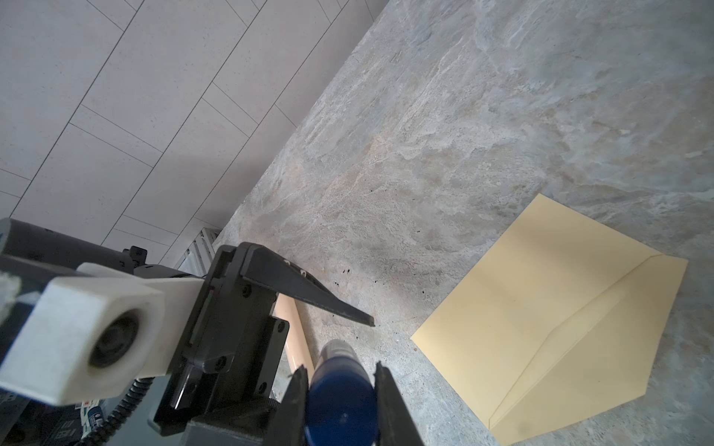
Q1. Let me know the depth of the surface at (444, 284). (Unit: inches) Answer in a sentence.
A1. The surface at (444, 284) has a depth from the camera of 12.3 inches.

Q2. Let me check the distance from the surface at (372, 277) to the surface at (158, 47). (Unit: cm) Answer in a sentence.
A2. The surface at (372, 277) and the surface at (158, 47) sit about 53.5 centimeters from each other.

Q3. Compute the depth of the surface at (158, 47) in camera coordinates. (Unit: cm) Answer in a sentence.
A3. The distance between the lens and the surface at (158, 47) is 44.9 centimeters.

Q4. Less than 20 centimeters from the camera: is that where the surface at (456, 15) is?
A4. No

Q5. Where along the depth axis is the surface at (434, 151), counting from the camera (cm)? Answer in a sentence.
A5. In this image, the depth of the surface at (434, 151) is roughly 38.0 centimeters.

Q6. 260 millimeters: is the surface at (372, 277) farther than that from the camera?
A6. Yes

